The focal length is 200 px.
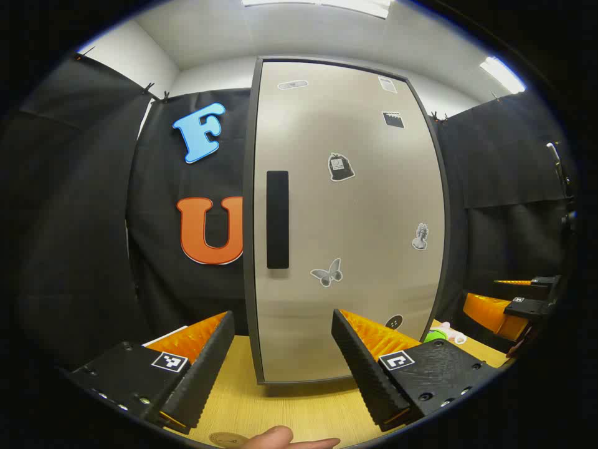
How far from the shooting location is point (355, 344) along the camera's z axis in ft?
0.306

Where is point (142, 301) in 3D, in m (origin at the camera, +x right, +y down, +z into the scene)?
(-0.690, 0.391, 0.620)

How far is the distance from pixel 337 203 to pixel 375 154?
12.2cm

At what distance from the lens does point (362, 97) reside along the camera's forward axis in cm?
30.1

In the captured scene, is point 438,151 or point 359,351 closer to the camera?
point 359,351

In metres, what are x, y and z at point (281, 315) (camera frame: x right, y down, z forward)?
(-0.026, 0.160, 0.279)

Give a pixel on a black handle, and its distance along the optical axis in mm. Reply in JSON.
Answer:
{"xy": [277, 220], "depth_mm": 280}

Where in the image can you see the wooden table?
[294,408]

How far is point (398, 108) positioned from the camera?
30.5cm

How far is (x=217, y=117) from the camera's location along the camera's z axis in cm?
73.0

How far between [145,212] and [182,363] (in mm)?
833

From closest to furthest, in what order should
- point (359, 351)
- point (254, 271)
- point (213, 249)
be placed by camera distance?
point (359, 351) < point (254, 271) < point (213, 249)

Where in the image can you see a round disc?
(226, 439)

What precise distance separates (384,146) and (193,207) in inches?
26.93

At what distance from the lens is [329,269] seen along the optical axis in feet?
0.937

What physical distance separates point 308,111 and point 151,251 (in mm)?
793

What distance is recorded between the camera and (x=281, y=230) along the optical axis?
280 millimetres

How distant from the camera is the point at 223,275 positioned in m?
0.681

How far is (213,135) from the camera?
72.6 cm

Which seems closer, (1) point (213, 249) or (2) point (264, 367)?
(2) point (264, 367)
